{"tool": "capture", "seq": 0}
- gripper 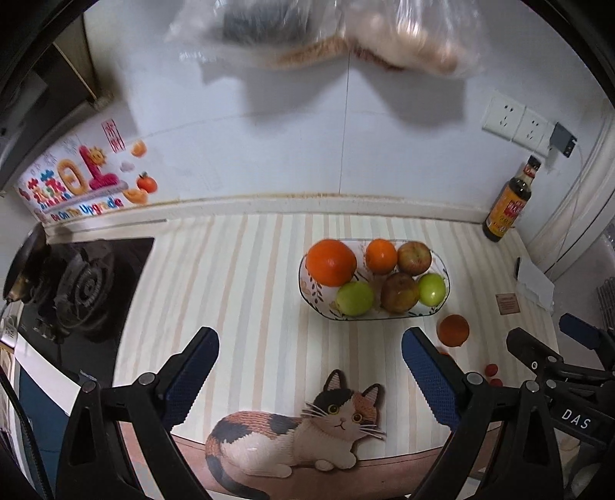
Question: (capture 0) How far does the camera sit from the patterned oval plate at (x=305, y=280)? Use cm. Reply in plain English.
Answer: The camera is separated from the patterned oval plate at (x=305, y=280) by 39.4 cm.

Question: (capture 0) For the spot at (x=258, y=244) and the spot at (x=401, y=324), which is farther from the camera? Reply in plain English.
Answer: Of the spot at (x=258, y=244) and the spot at (x=401, y=324), the camera is farther from the spot at (x=258, y=244).

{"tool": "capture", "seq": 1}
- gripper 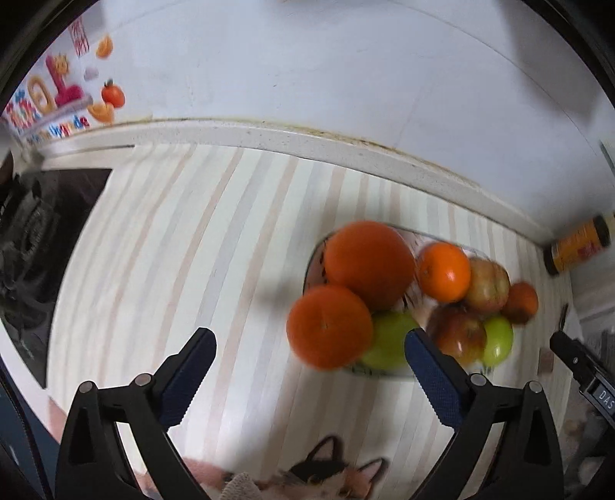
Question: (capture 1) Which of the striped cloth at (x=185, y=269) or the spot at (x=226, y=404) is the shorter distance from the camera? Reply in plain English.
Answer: Of the spot at (x=226, y=404) and the striped cloth at (x=185, y=269), the one nearer the lens is the spot at (x=226, y=404).

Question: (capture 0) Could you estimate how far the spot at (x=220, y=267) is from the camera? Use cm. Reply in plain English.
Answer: In camera coordinates, the spot at (x=220, y=267) has a depth of 43.6 cm.

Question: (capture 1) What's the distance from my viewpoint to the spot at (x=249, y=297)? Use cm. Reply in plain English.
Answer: Looking through the camera, the spot at (x=249, y=297) is about 23.3 cm away.

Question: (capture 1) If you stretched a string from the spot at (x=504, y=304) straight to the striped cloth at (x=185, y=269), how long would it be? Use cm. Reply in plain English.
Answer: The 3D distance between the spot at (x=504, y=304) and the striped cloth at (x=185, y=269) comes to 35.5 cm.

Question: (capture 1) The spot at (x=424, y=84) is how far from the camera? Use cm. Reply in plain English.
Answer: From where the picture was taken, the spot at (x=424, y=84) is about 16.8 cm away.

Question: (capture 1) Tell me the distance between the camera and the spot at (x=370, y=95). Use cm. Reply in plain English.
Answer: From the lens, the spot at (x=370, y=95) is about 20.3 cm away.

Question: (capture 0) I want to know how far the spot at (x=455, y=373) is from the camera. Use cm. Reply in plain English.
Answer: The camera sees the spot at (x=455, y=373) at a depth of 6.8 cm.

